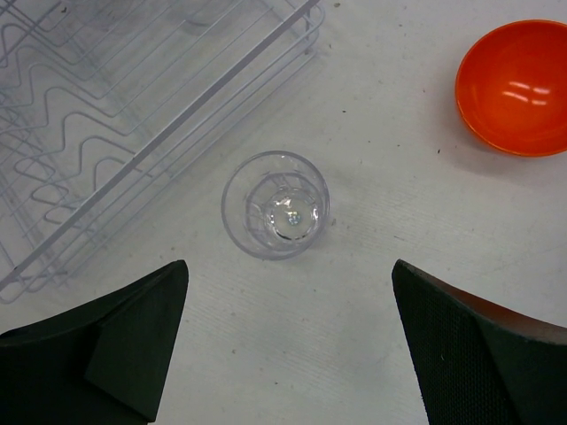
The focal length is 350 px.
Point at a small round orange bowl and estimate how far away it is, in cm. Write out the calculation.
Pixel: (510, 84)
Opposite edges: (511, 23), (511, 152)
Size in pixels = 152 − 23 = 129 px
Physical size ≈ 10.4 cm
Depth = focal length × physical size / size in pixels = 350 × 10.4 / 129 = 28.2 cm
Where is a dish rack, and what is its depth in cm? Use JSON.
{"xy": [120, 88], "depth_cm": 39.8}
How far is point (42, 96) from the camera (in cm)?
41.6
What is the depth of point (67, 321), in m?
0.084
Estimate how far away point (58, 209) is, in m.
0.394
